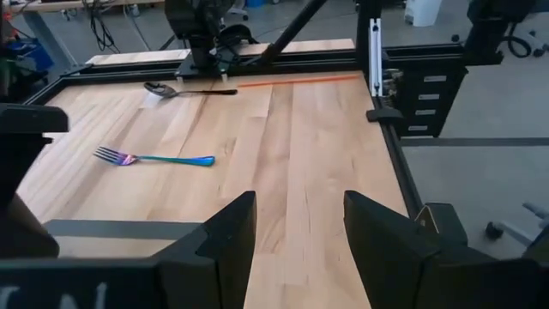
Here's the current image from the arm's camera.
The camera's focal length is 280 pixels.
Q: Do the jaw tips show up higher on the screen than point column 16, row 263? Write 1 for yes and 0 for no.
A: 1
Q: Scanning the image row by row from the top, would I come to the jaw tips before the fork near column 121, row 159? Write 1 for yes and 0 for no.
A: 0
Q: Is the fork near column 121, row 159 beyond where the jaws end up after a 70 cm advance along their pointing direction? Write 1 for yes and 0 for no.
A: 0
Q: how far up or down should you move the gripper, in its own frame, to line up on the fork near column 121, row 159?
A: 10.3 cm down
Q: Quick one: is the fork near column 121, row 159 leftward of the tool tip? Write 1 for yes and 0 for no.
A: 1
